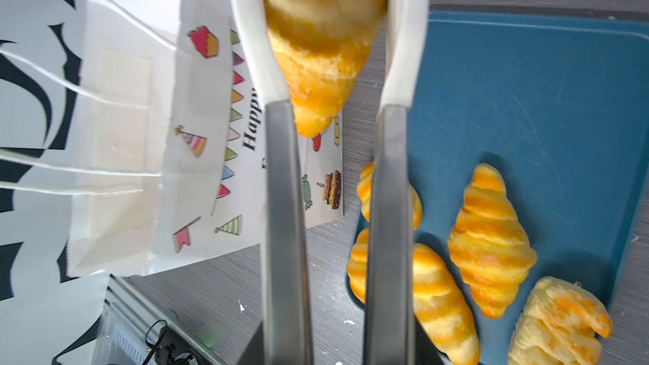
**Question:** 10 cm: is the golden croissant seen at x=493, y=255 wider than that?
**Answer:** No

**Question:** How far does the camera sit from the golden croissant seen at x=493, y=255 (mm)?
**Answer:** 287

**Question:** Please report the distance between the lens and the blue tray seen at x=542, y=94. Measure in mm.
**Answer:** 318

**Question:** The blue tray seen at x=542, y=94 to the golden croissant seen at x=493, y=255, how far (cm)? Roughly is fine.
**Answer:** 17

